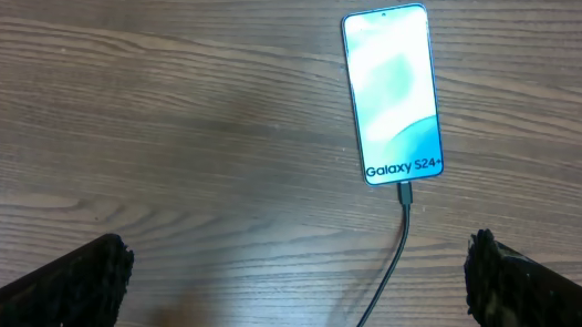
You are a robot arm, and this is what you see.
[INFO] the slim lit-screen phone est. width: 7.4 cm
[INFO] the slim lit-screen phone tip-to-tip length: 15.5 cm
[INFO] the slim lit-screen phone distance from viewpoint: 32.6 cm
